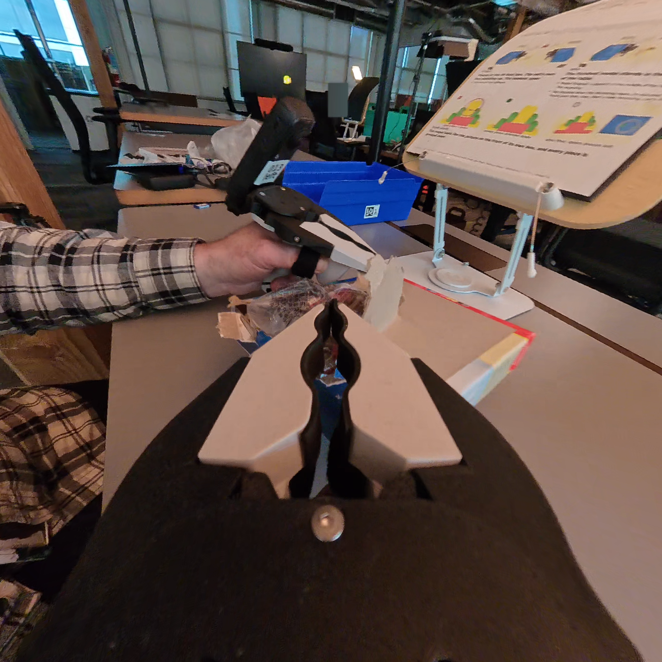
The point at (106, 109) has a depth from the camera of 1648 mm.
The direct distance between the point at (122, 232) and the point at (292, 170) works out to 418 mm.
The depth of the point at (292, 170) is 716 mm.
